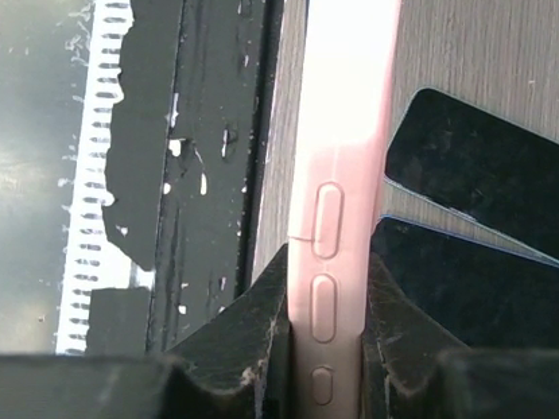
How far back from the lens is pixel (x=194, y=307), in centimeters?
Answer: approx. 42.0 cm
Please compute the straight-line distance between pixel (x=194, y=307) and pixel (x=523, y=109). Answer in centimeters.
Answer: approx. 26.4 cm
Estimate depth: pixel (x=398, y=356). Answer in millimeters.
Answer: approx. 78 mm
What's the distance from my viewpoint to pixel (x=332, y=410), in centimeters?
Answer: approx. 9.3 cm
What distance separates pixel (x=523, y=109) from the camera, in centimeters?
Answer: approx. 37.2 cm
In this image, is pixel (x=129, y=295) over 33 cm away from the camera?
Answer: yes
